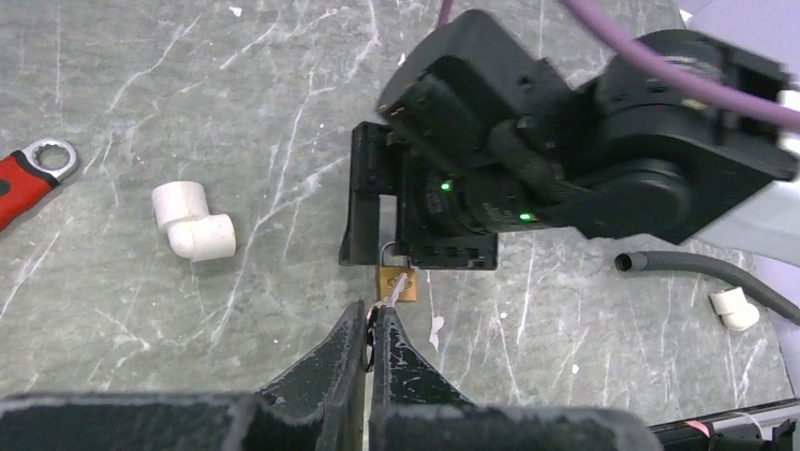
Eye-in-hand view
If a point cloud filter discards everything nearer than a cutoff distance, which of the black tube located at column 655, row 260 or the white fitting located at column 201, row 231 could survive while the other is cut?
A. the white fitting B. the black tube
-> B
Suppose the black tube slid a tiny bit left within the picture. Would its on-screen distance from the white fitting grow?
A. yes B. no
-> B
Interpolating halfway from the white fitting toward the black tube, is the new point to the left or right of where you started?
A. left B. right
-> B
Would a camera move just long enough to touch the black tube be too short to touch the white fitting?
A. yes B. no
-> B
